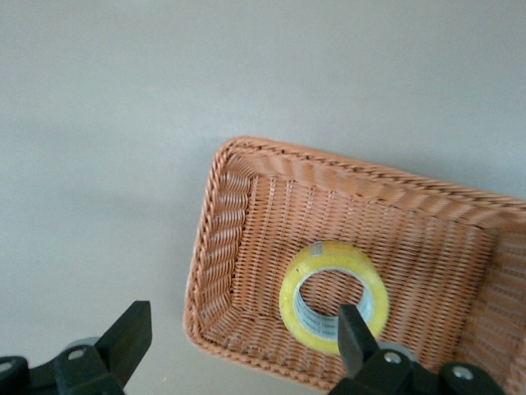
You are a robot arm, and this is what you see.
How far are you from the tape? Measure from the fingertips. About 21.4 cm.
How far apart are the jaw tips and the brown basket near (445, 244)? About 28.1 cm.
